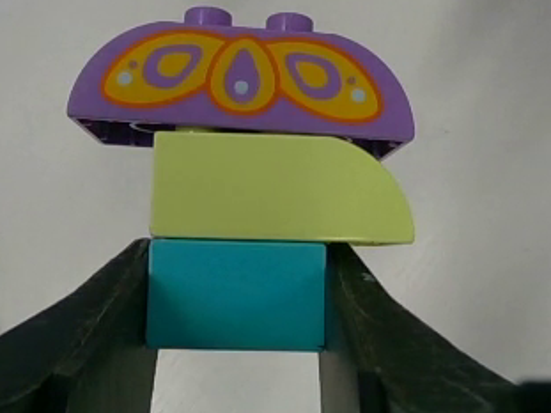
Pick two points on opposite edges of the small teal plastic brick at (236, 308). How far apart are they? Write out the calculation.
True size ≈ 1.9 cm
Endpoints: (235, 350), (238, 242)
Size in the image = √((238 - 235)² + (350 - 242)²) = 108 px
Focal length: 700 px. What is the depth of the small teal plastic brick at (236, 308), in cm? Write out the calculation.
Depth = focal length · true size / size in the image = 700 · 1.9 / 108 = 12.3 cm
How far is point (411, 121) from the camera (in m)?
0.12
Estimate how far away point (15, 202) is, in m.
0.34
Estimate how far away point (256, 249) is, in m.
0.12
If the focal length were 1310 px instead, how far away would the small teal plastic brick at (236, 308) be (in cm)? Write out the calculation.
Depth = focal length · true size / size in the image = 1310 · 1.9 / 108 = 23.0 cm
